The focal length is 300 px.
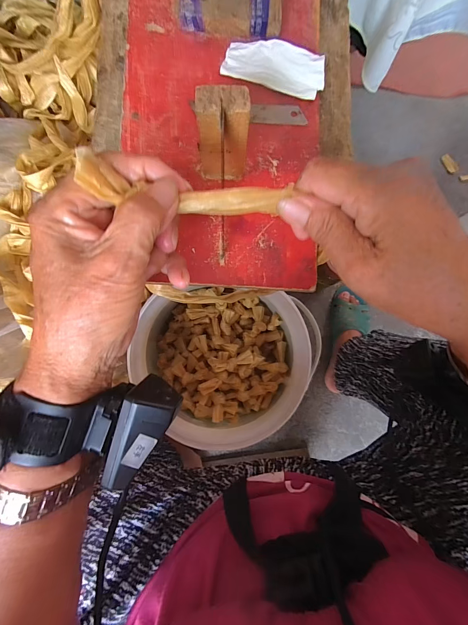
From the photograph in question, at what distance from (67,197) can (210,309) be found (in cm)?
38.5

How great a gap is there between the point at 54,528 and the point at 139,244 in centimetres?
17.1

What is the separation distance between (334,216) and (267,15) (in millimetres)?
213

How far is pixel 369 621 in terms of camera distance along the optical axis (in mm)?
173

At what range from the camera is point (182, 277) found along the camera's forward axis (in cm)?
18.3

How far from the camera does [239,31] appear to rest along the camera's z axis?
255mm

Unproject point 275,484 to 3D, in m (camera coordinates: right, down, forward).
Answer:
(0.043, 0.176, 0.309)

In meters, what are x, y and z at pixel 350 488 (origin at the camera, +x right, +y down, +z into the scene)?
(0.111, 0.168, 0.287)

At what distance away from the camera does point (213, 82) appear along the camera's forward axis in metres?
0.260

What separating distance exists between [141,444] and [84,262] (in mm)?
110

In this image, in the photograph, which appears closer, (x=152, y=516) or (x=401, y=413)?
(x=152, y=516)

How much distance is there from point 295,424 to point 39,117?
2.804 feet

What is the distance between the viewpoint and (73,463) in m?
0.174

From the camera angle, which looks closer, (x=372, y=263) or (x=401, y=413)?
(x=372, y=263)

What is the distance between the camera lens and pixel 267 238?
25.1cm

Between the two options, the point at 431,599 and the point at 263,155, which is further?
the point at 263,155

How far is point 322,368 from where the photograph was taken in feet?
2.224

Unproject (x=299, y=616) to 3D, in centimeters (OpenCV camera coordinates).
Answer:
(4.4, 20.1, 19.9)

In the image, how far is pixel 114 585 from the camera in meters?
0.299

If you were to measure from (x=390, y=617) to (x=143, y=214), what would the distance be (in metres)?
0.260

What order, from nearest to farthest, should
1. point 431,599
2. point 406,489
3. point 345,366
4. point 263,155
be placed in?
point 431,599, point 263,155, point 406,489, point 345,366

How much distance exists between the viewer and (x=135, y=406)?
0.558 feet

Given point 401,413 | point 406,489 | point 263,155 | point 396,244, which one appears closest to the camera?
point 396,244
